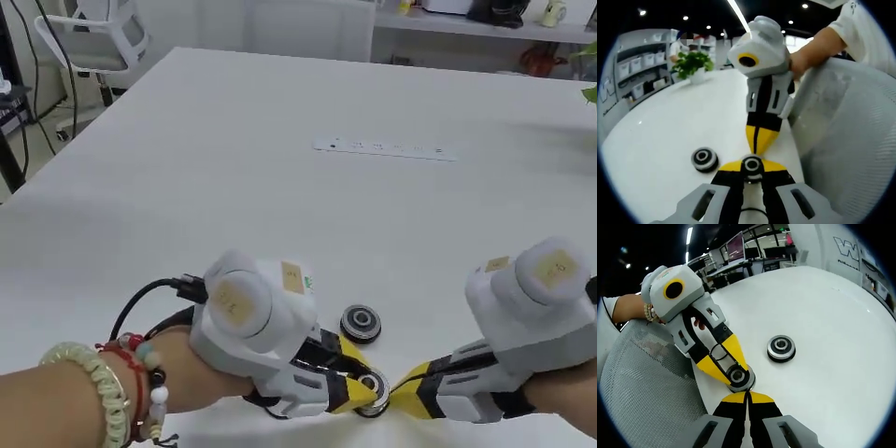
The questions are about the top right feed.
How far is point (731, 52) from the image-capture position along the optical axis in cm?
10.8

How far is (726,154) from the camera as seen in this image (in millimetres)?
156

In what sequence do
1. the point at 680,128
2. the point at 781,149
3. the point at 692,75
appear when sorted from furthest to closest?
the point at 692,75 > the point at 680,128 > the point at 781,149

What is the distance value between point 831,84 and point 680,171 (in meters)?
0.328

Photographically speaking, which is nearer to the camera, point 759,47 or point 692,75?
point 759,47

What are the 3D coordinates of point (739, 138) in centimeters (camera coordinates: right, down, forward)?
(-2.0, 4.7, 19.0)

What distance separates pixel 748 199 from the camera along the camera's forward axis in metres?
0.091

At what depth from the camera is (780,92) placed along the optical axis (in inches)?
4.94

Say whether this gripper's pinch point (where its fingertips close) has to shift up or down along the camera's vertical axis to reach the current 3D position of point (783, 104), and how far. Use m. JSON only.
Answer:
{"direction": "up", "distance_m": 0.072}

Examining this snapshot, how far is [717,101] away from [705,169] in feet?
0.893

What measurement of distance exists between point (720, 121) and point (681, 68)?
676 mm

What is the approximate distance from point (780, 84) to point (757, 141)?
0.292 ft

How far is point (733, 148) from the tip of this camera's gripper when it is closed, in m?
0.063

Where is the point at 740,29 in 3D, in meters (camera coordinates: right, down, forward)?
(-0.466, -4.379, 3.692)

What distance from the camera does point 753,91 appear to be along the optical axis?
161mm

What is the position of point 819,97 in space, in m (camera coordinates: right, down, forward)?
(0.154, -0.040, 0.179)

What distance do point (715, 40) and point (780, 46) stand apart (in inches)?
203.74

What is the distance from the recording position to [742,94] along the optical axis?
1.353ft

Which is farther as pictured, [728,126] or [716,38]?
[716,38]

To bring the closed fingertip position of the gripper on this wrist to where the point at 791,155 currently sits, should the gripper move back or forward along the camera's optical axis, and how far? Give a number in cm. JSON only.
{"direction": "forward", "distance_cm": 3.5}

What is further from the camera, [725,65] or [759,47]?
[725,65]

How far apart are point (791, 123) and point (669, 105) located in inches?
20.33

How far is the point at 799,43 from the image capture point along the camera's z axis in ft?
12.027

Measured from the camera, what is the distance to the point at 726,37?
1.619m

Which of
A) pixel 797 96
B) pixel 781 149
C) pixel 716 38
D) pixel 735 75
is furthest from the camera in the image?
pixel 716 38

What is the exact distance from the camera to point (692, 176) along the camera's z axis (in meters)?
0.113

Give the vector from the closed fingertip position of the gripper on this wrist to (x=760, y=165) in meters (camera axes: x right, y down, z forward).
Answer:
(0.010, 0.004, -0.005)
